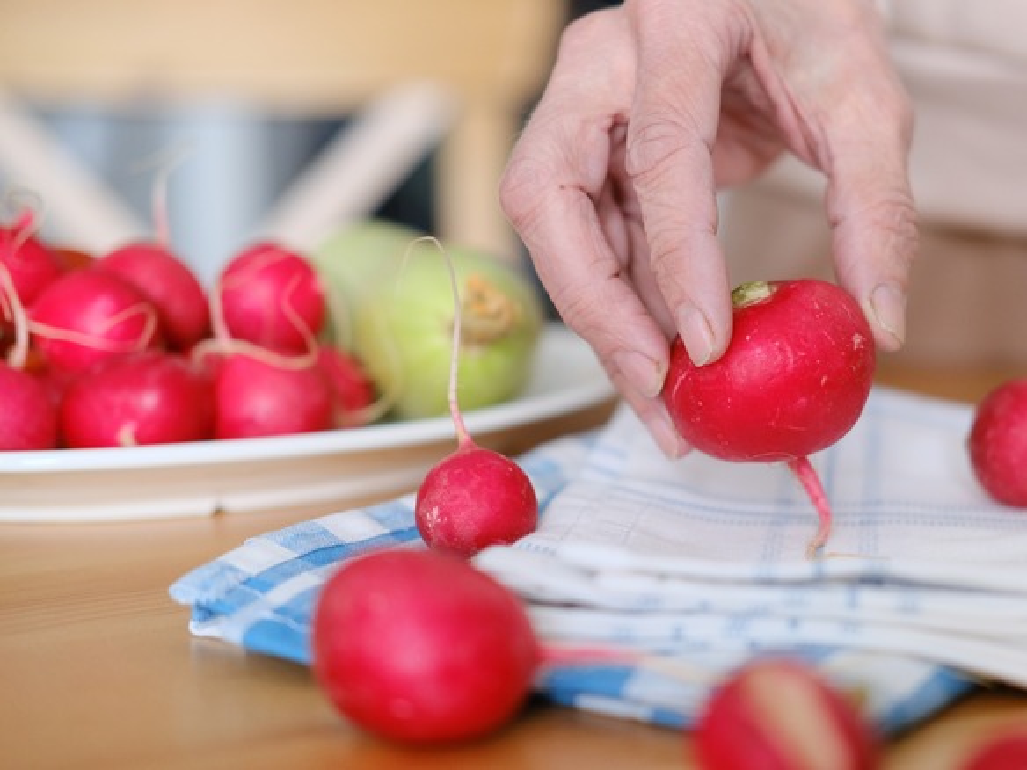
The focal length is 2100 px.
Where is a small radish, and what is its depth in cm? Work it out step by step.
Pixel: (472, 487)
Edges: (451, 266), (479, 551)
Size in pixels = √((479 − 451)² + (551 − 266)²) = 286 px
Physical size ≈ 7.3 cm
Depth = focal length × physical size / size in pixels = 2100 × 7.3 / 286 = 53.6 cm
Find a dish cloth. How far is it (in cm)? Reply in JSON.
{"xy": [857, 600], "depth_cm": 47.1}
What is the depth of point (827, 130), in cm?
61.3
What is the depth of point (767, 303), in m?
0.538
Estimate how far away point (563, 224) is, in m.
0.570
